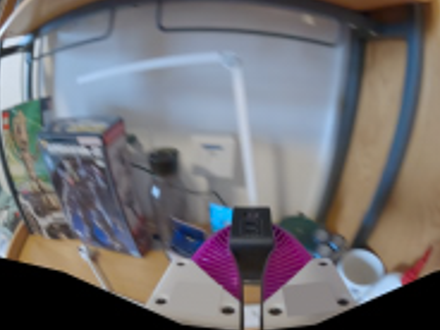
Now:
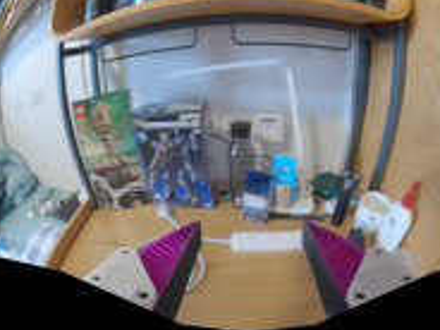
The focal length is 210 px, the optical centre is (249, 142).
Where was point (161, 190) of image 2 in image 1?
[80, 227]
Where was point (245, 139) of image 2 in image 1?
[169, 177]
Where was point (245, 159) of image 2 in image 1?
[172, 202]
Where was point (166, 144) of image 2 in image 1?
[71, 175]
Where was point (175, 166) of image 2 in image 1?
[86, 203]
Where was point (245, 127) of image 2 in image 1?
[169, 161]
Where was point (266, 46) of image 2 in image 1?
[217, 40]
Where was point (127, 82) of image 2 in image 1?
[56, 87]
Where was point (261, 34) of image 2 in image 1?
[212, 24]
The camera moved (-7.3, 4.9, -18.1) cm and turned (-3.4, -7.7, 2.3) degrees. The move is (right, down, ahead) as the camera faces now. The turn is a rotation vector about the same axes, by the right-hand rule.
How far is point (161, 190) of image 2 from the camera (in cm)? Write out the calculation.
Same point in image 1: (80, 227)
Lens distortion: too large to triangulate
Depth ≈ 56.3 cm
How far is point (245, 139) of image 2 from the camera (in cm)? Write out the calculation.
Same point in image 1: (169, 177)
Lens distortion: too large to triangulate
Depth ≈ 52.0 cm
